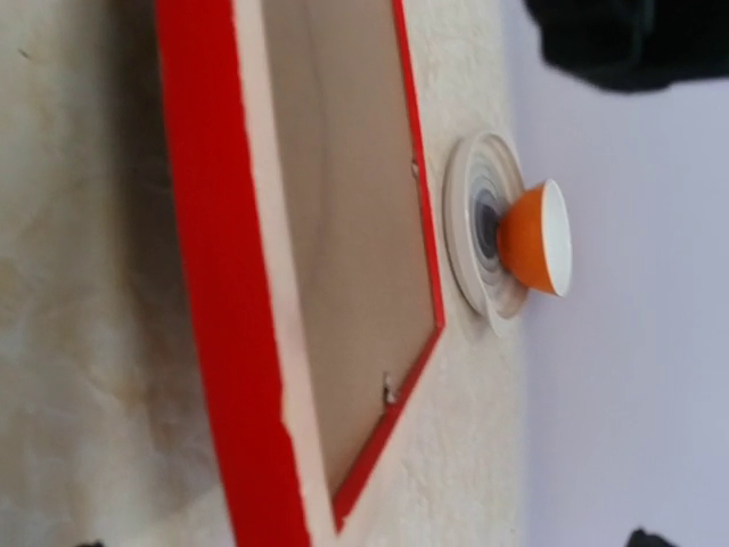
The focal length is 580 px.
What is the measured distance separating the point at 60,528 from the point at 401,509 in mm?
266

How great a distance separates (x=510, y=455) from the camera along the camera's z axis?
606 millimetres

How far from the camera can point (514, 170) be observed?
603 mm

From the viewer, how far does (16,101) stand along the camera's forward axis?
0.195 m

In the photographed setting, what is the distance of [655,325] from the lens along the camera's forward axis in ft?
1.954

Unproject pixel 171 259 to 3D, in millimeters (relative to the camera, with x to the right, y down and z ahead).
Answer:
(-84, -7, 255)

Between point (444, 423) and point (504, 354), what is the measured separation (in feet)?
0.522

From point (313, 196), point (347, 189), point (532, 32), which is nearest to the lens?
point (313, 196)

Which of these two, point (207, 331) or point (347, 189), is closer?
point (207, 331)

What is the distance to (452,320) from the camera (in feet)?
1.635

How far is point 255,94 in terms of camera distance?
0.120 meters

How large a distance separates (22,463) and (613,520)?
61.5 cm

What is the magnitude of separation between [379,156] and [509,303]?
1.066ft

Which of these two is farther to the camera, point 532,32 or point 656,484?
point 532,32

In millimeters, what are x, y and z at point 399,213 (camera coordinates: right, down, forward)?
(23, -34, 328)

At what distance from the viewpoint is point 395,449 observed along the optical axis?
22.0 centimetres

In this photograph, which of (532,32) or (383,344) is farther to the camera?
(532,32)

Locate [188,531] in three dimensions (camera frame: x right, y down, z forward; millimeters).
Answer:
(-78, 118, 248)

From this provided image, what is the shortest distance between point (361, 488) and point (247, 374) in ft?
0.235

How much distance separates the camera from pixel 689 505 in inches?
21.78

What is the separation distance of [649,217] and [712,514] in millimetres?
333

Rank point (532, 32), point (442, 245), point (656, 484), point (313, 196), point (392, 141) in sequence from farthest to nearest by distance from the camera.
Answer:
point (532, 32)
point (656, 484)
point (442, 245)
point (392, 141)
point (313, 196)

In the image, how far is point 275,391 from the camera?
0.121 meters
